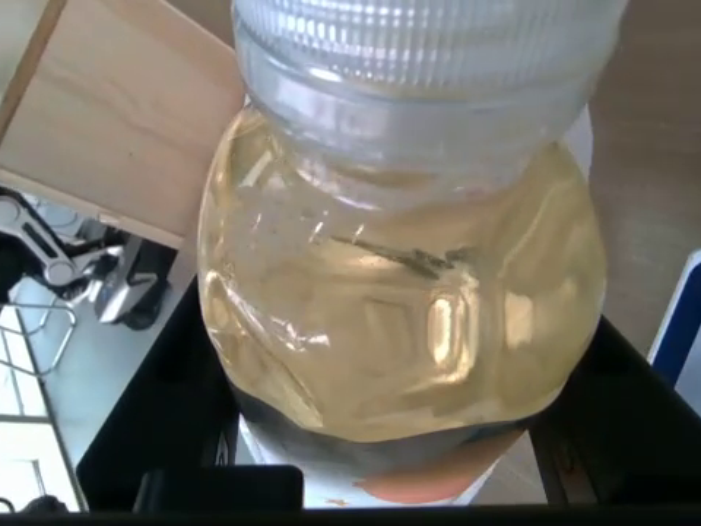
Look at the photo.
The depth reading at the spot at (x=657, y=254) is 0.301 m.
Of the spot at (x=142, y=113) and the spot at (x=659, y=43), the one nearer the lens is the spot at (x=659, y=43).
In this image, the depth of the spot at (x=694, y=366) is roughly 0.219 m.
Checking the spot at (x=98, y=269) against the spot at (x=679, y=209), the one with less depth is the spot at (x=679, y=209).
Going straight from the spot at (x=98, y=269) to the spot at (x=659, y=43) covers 1.336 m.
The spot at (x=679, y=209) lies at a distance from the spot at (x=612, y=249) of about 0.044 m.
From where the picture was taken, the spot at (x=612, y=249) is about 0.319 m away.
